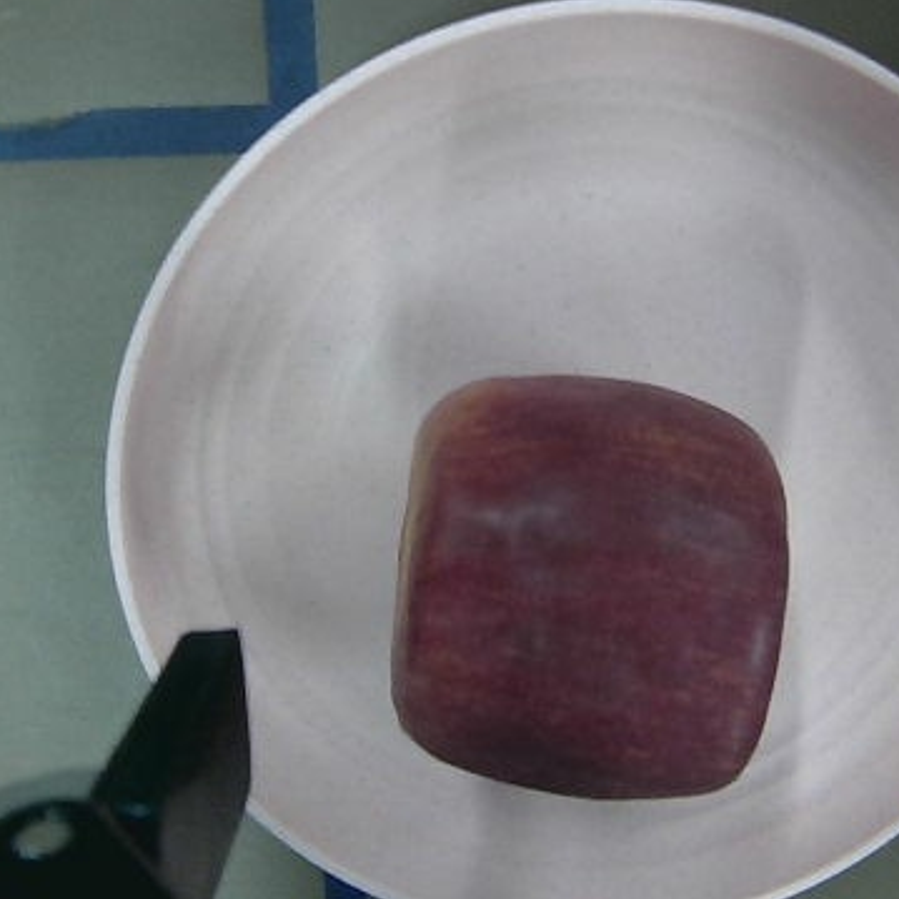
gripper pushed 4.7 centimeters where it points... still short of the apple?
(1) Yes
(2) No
2
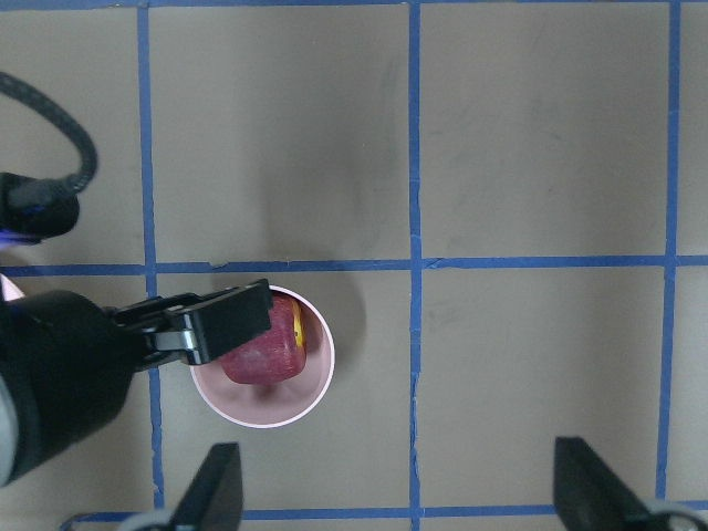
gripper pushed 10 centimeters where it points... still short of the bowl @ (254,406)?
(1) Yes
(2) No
1
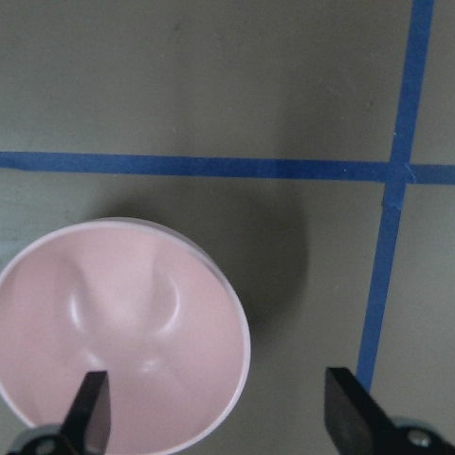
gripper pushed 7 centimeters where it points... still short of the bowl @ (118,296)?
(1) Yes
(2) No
1
